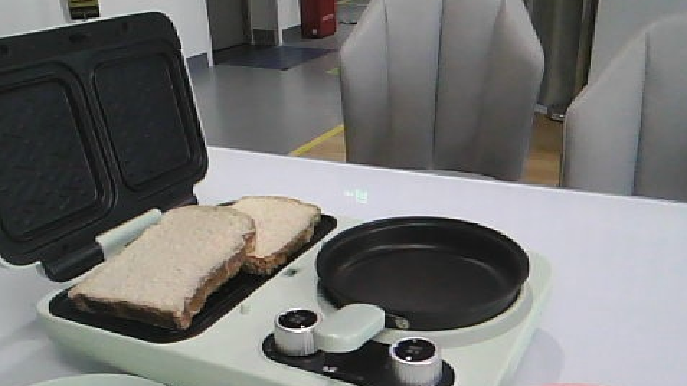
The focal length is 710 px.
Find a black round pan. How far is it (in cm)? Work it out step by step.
Location: (438, 274)
Opposite edges: (319, 273), (526, 273)
Size in the image = 526 - 319 = 207 px
True size ≈ 15.5 cm
Distance = focal length * true size / size in the image = 710 * 15.5 / 207 = 53.2 cm
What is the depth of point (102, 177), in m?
0.614
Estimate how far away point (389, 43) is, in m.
1.753
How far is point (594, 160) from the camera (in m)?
1.234
